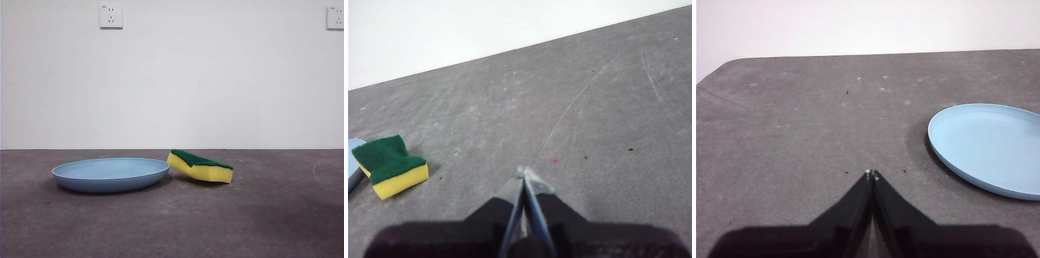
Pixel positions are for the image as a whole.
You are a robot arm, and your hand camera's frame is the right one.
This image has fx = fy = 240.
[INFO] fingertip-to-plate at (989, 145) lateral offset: Right 6.6in
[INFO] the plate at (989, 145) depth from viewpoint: 13.7in
